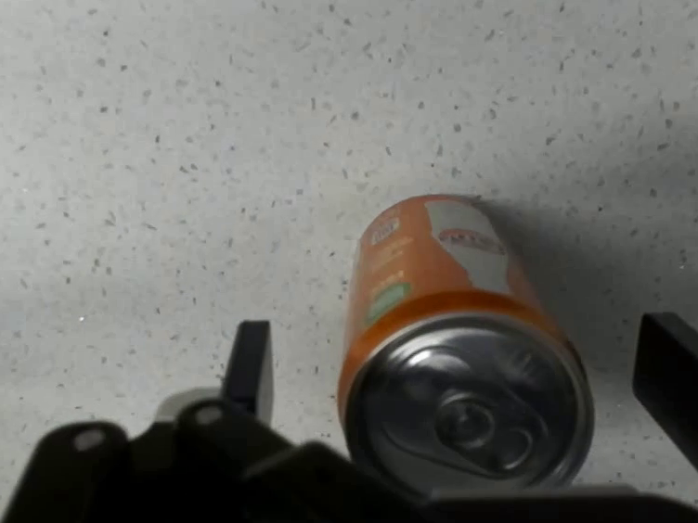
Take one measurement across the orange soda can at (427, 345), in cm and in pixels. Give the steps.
Physical size ≈ 4.6 cm
Endpoints: (344, 353), (564, 334)
Apparent size = √((564 - 344)² + (353 - 334)²) = 221 px
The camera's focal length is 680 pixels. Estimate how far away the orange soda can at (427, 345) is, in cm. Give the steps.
Distance from the camera = focal length × physical size / apparent size = 680 × 4.6 / 221 = 14.2 cm
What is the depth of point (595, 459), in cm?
27.0
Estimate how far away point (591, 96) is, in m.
0.23
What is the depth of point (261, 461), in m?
0.10
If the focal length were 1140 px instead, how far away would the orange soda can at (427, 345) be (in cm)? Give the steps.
Distance from the camera = focal length × physical size / apparent size = 1140 × 4.6 / 221 = 23.7 cm
